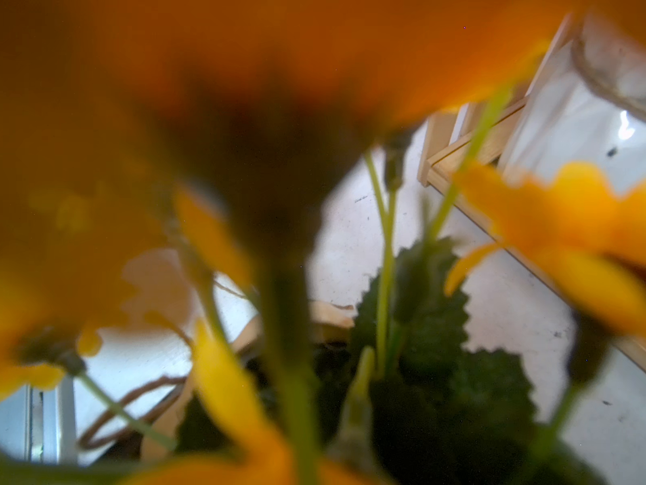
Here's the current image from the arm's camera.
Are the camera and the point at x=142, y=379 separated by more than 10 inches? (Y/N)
N

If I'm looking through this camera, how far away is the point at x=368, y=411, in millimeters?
approximately 74 millimeters

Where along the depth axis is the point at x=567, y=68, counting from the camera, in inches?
approximately 3.9 inches

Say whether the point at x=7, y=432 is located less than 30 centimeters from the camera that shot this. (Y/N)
Y

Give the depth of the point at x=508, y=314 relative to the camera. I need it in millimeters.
approximately 146 millimeters

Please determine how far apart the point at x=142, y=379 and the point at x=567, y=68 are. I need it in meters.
approximately 0.247 meters

